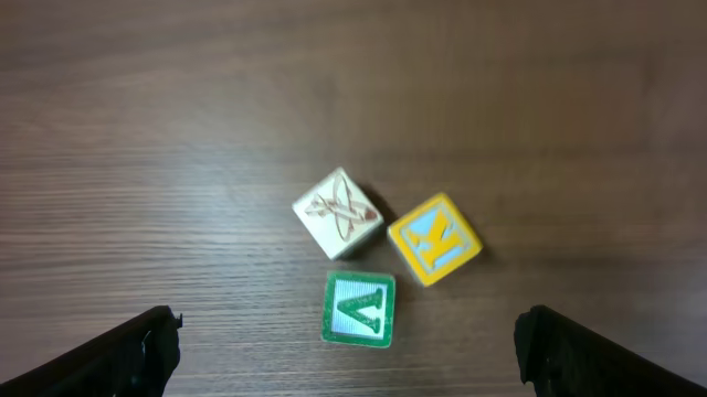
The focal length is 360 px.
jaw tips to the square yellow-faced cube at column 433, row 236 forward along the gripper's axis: 6.0 cm.
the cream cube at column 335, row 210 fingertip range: 7.0 cm.
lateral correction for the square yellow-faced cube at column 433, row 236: Right 3.5 cm.
